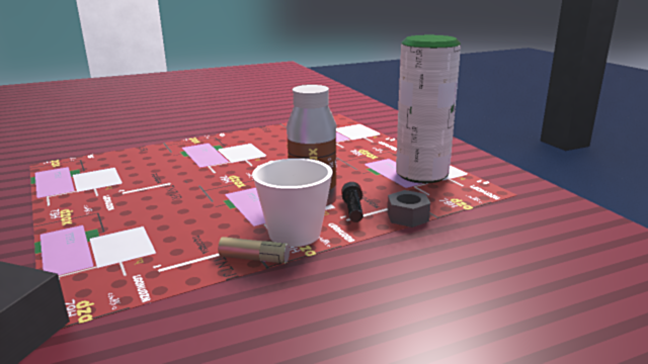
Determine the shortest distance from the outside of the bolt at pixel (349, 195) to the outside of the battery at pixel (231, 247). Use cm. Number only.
6.5
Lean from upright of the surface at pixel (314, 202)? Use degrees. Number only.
10
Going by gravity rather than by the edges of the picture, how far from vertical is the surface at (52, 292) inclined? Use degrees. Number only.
0
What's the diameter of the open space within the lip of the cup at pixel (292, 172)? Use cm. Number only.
5.4
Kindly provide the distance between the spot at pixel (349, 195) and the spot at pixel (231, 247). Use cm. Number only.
12.0
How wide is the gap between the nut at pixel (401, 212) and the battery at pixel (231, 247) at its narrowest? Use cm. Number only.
9.5
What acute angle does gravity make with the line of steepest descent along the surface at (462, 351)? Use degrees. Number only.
90
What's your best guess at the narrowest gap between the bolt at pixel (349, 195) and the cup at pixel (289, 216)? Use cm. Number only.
2.2
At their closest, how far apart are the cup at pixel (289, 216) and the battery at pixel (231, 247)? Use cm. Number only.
1.3
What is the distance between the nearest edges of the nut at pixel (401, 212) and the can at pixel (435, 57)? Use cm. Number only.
5.4
